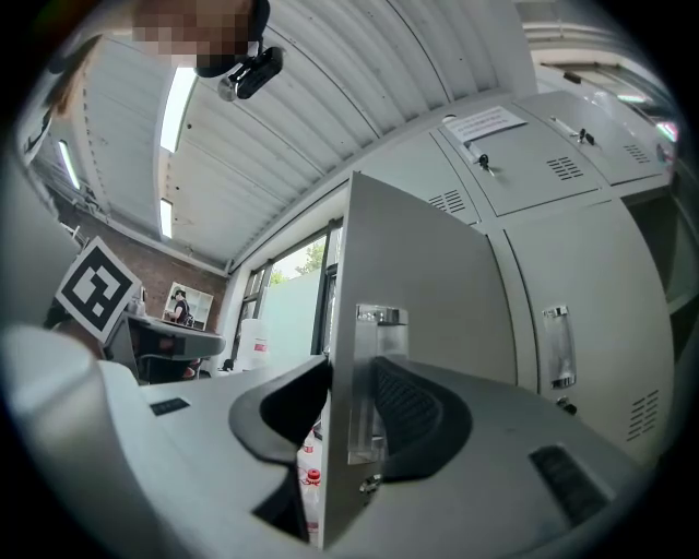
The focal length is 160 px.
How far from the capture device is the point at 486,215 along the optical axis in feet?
0.813

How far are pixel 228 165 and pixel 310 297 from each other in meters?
1.897

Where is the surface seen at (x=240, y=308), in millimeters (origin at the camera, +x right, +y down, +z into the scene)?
(-2382, 724, 3141)

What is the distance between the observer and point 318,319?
57.12 inches

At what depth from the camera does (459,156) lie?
32.3 centimetres

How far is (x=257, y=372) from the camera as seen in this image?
67mm

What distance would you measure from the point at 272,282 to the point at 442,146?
116.03 inches

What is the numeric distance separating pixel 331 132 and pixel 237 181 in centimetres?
136.3

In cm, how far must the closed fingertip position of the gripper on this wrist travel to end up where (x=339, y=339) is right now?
1.3

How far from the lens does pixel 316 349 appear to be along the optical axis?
52.66 inches

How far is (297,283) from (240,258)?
2.120 metres

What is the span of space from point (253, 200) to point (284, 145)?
100.8 cm

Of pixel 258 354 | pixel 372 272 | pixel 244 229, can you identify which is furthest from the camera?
pixel 244 229

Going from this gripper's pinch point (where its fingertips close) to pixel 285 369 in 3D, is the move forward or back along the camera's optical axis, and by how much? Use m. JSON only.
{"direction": "back", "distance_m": 0.032}

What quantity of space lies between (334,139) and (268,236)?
5.979 feet

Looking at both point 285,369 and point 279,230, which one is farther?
point 279,230

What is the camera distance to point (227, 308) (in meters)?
3.011

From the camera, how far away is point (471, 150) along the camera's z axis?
30.3 centimetres

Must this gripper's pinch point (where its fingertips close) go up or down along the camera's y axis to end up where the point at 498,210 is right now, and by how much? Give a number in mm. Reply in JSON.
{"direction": "up", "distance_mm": 175}

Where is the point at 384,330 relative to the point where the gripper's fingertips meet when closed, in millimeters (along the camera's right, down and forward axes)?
(31, -15, 3)

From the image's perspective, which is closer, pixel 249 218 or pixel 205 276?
pixel 249 218

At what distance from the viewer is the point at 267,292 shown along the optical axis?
8.843ft

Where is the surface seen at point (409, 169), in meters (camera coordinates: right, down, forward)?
(0.172, -0.312, 0.423)

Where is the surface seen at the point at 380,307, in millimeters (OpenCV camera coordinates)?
(21, 23, 113)

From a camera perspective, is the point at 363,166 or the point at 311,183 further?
the point at 311,183

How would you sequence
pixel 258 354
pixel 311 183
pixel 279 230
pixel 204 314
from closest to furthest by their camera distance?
pixel 258 354 < pixel 311 183 < pixel 279 230 < pixel 204 314

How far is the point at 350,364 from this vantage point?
0.099 meters
